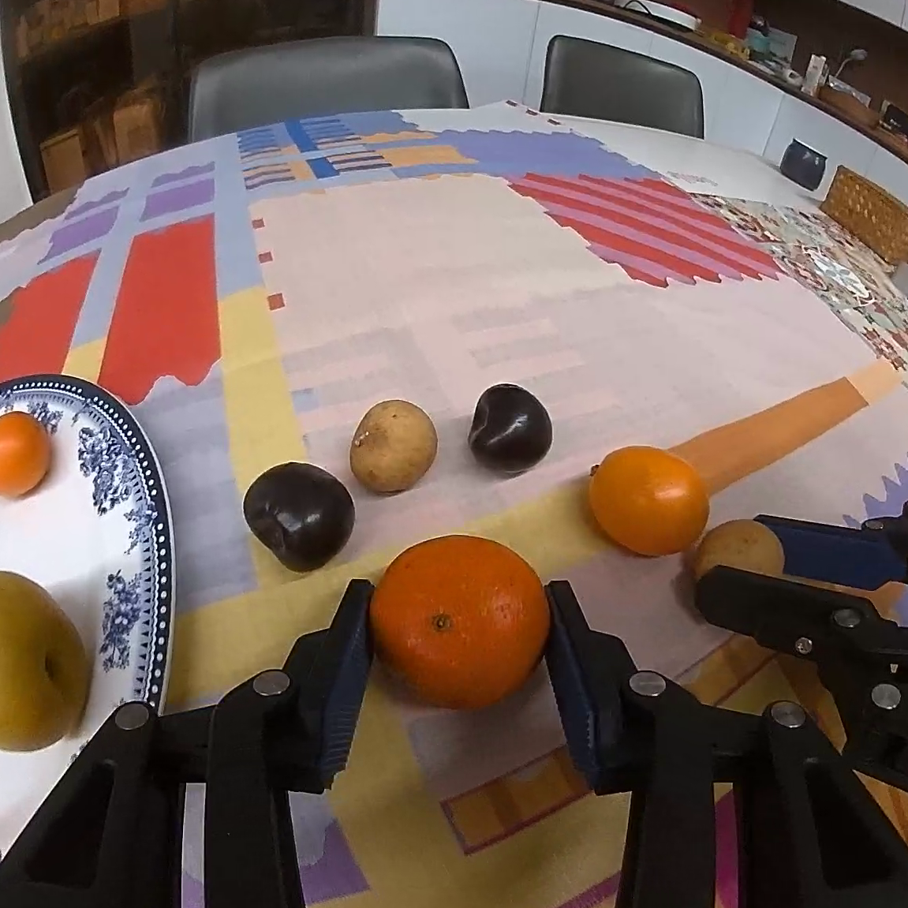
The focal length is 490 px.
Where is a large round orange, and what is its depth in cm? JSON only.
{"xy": [460, 619], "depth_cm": 9.6}
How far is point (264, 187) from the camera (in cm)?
29.8
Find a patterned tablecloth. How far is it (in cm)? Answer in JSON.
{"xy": [464, 289], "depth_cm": 22.5}
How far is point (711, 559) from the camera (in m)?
0.128
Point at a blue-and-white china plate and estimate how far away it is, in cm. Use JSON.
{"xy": [143, 486], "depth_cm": 12.8}
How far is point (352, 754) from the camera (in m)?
0.105
